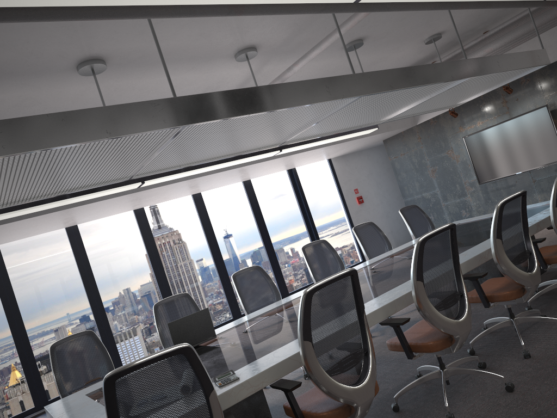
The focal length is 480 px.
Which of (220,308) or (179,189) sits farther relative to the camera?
(220,308)

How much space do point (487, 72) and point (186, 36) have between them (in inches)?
121

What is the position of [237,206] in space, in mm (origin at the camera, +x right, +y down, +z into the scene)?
(-803, -59, 9560)

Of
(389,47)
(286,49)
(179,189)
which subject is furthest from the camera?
(179,189)

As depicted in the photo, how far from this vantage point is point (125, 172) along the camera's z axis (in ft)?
13.0

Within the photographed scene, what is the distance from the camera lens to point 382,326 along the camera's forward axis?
560 cm

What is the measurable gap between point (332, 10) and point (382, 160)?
8.76m

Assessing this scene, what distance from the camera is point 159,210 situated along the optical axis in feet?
28.5

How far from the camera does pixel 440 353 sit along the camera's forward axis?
3289mm

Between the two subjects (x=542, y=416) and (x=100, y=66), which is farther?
(x=100, y=66)

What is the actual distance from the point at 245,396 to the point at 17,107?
358cm

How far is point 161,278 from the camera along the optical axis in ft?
27.7

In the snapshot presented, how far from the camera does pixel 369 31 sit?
577 cm

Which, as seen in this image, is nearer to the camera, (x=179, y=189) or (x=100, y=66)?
(x=100, y=66)

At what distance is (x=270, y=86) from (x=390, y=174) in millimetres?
8876

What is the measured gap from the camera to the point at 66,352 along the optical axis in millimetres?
4240

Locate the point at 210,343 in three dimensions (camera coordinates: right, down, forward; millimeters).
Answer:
(-572, 1133, 4077)

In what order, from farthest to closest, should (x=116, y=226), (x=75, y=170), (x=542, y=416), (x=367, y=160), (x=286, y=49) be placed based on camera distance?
(x=367, y=160), (x=116, y=226), (x=286, y=49), (x=75, y=170), (x=542, y=416)

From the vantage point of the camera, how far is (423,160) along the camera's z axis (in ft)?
32.8

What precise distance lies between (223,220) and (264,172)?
122cm

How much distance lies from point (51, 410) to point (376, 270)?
10.3 feet

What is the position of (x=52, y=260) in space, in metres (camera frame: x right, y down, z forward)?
(-3.56, 0.82, 7.60)

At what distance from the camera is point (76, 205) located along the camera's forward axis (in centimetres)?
609
